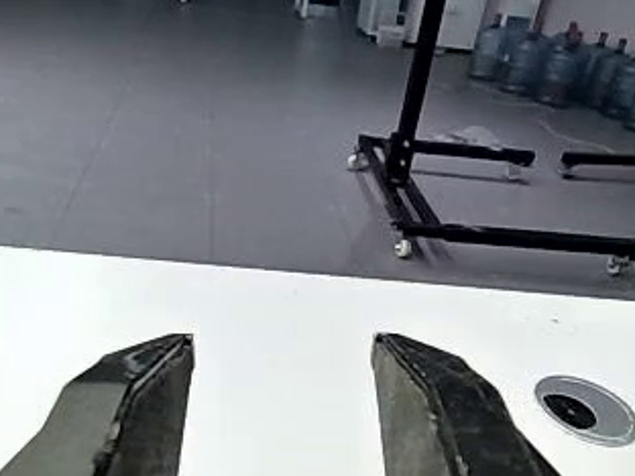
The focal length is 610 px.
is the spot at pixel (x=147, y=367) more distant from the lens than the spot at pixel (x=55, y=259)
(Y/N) N
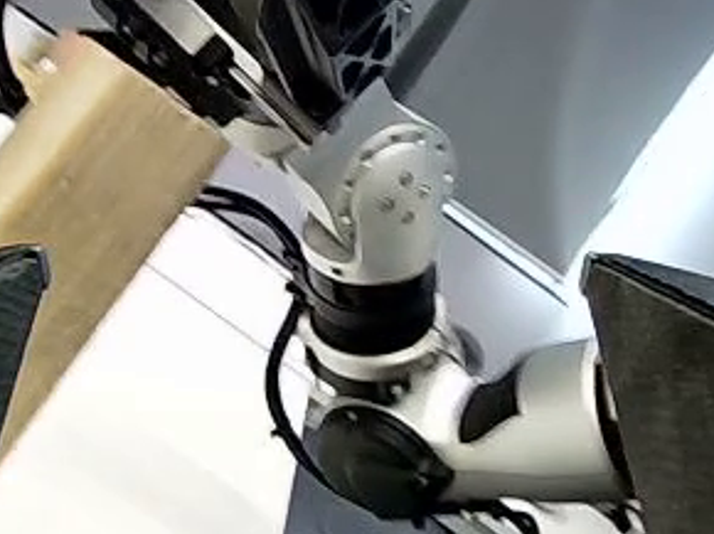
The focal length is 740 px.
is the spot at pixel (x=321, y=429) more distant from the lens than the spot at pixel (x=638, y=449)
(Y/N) Y
